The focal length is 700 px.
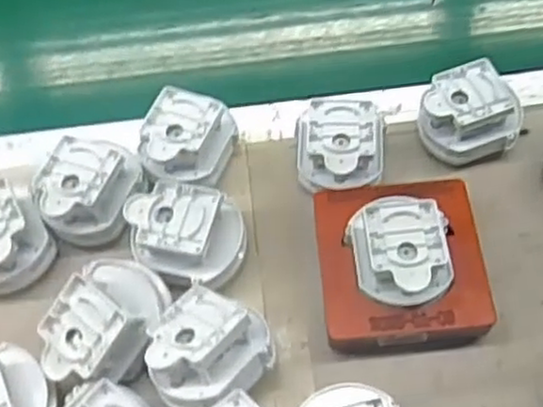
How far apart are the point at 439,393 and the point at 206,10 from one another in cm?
86.3

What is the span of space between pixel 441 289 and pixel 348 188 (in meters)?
0.090

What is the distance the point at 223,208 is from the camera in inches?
17.61

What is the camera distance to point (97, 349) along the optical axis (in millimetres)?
396

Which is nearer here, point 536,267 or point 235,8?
point 536,267

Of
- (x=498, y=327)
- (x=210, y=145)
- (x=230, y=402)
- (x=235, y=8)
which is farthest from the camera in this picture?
(x=235, y=8)

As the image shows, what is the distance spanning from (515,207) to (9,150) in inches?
14.24

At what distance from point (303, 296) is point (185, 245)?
0.084m

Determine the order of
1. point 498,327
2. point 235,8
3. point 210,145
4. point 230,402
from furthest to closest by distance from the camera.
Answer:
point 235,8 → point 210,145 → point 498,327 → point 230,402

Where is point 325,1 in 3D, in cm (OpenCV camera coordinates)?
(8.3, -31.3, 106.5)

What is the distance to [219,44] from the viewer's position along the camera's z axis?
1190 mm

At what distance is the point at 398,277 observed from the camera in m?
0.395

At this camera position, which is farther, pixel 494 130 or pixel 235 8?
pixel 235 8

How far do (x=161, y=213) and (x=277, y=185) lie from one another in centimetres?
9.3

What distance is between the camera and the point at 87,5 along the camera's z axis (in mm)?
1091

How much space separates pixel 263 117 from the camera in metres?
0.519

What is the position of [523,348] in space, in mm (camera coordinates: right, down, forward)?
(155, 89, 427)

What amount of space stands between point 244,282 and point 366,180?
104 mm

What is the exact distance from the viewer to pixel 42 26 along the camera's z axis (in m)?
1.101

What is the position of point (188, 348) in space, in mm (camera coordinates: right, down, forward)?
(-44, 78, 383)

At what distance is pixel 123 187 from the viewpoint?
0.465 metres

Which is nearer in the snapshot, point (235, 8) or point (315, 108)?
point (315, 108)

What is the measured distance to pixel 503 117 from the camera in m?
0.462
